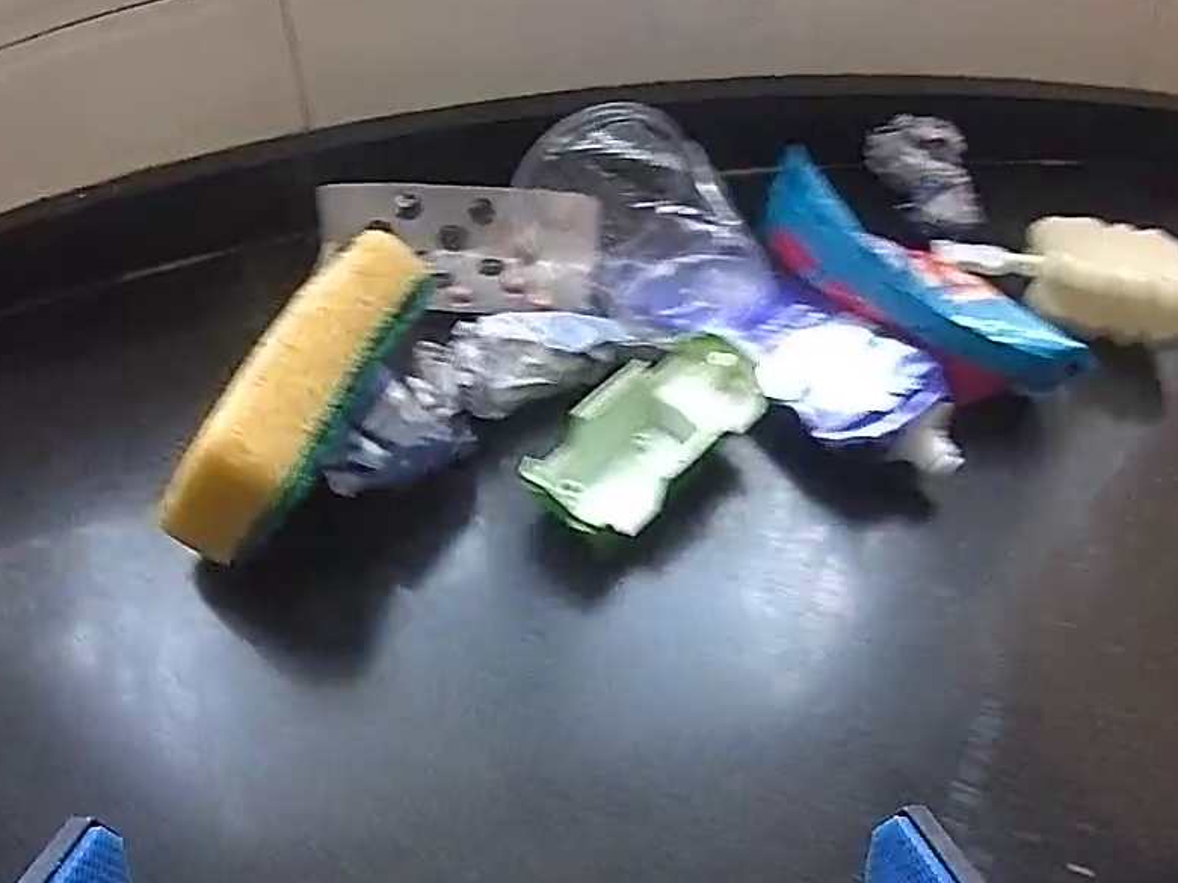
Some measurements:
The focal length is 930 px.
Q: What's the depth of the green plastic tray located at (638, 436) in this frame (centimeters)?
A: 27.1 cm
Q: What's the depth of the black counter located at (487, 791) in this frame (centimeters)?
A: 23.3 cm
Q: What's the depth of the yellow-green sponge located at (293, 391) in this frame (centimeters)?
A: 23.5 cm
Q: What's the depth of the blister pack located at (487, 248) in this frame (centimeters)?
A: 35.0 cm
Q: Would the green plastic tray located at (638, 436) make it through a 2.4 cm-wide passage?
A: no
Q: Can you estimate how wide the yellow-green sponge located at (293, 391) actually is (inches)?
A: 1.2 in
